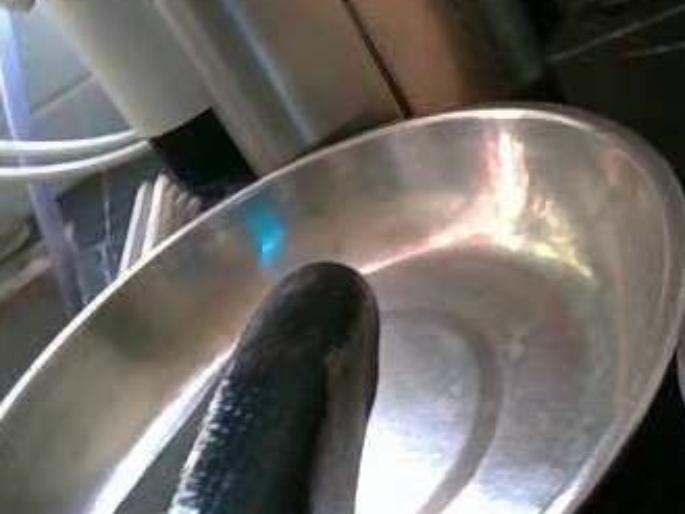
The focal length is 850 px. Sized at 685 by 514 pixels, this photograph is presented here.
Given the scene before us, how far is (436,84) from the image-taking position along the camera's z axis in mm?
280

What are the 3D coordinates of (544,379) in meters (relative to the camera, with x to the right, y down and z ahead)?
(0.045, 0.027, 0.182)

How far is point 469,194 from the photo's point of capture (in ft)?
0.78

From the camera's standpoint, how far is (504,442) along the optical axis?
0.18m

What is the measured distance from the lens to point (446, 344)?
20.8cm

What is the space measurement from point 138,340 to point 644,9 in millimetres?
219

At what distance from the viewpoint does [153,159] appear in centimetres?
44.9

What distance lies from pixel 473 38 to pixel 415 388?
0.13 metres

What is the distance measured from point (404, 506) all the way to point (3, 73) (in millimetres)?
364

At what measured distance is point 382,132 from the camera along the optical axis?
0.26m

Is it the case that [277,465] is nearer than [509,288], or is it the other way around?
[277,465]

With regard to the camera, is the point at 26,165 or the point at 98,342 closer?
the point at 98,342

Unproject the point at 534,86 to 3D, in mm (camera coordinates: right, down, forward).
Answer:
(68, -61, 294)

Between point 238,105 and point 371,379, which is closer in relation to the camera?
point 371,379

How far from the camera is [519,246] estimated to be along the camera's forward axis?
0.706 feet

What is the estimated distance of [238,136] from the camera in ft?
0.98

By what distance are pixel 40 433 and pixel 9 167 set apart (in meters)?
0.22

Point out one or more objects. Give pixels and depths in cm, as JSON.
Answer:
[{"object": "steel bowl", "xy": [452, 323], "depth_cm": 21.2}]
